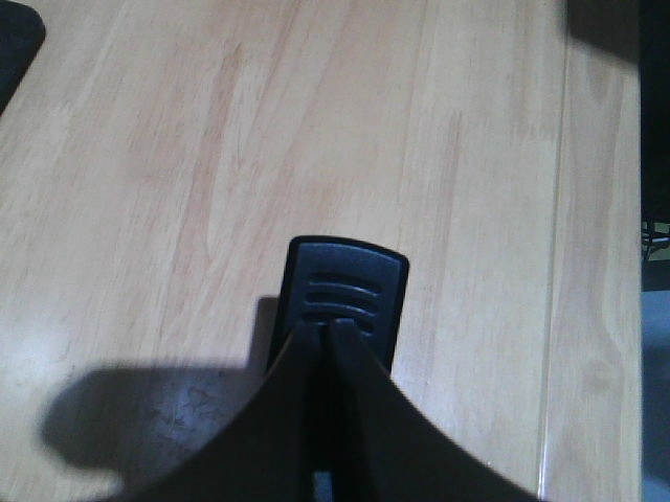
Given the point at [433, 42] and the point at [594, 312], return the one closer to the camera. Answer in a sentence.
Answer: Measured from the camera, the closer of the point at [433, 42] and the point at [594, 312] is the point at [594, 312].
From where this photo was taken, how far away is the point at [56, 368], in cm? Answer in a sentence.
Answer: Along the camera's viewing axis, the point at [56, 368] is 20.1 centimetres out.
5 centimetres — is the point at [319, 298] closer than that to the camera? Write 1 for yes and 0 for no.
Answer: 0
I want to know how far the point at [592, 345] is from the camera. (Unit: cm) Answer in a sentence.
Answer: The depth of the point at [592, 345] is 21.8 centimetres.
is the point at [81, 414] closer than 10 centimetres to the camera
Write 1 for yes and 0 for no.
Answer: 0
